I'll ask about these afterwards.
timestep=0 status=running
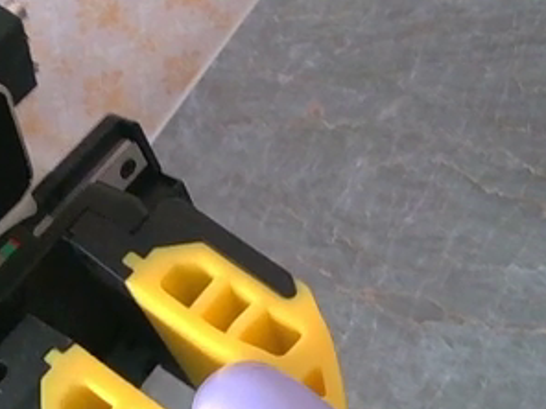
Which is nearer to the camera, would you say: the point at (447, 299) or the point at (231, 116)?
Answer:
the point at (447, 299)
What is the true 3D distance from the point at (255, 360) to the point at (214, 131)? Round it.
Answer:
53 centimeters
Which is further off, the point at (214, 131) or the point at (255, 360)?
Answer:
the point at (214, 131)
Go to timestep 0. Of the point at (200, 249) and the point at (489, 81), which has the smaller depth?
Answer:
the point at (200, 249)
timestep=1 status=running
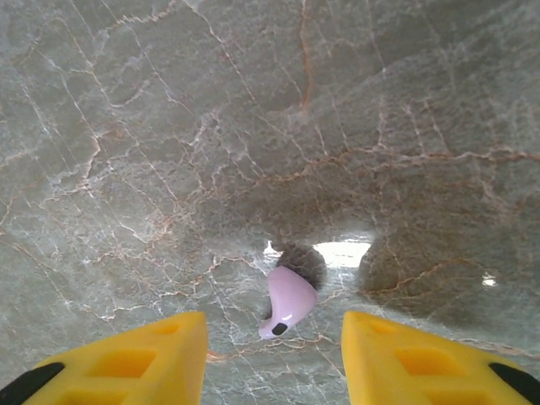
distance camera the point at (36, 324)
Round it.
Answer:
19 centimeters
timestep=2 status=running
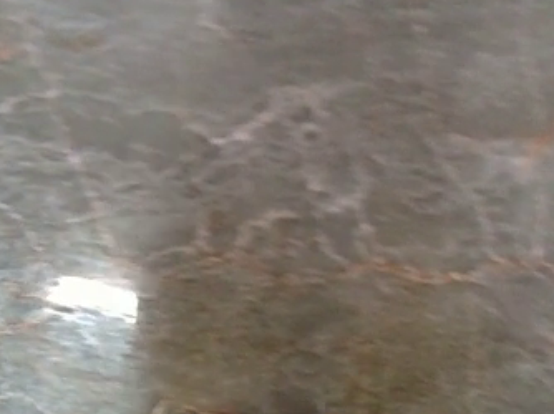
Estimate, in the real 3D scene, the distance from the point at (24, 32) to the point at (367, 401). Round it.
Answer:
7 centimeters
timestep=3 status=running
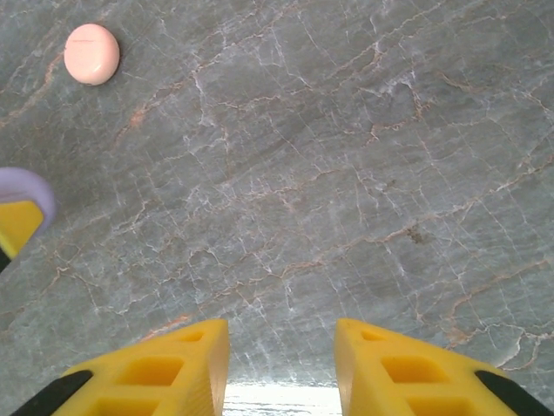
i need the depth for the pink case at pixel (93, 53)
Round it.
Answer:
28 centimeters
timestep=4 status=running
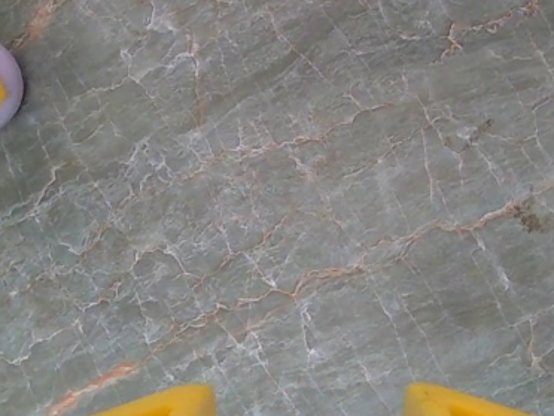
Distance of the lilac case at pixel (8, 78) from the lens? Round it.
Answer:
27 centimeters
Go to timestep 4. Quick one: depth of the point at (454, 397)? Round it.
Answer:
8 centimeters
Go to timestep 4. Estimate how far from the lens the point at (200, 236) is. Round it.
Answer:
25 centimeters
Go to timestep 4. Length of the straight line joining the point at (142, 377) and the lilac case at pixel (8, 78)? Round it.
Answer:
15 centimeters
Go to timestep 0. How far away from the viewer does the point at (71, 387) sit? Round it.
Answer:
15 centimeters
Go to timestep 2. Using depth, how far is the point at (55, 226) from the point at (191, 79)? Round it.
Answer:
3 centimeters
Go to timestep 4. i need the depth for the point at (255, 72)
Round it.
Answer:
24 centimeters
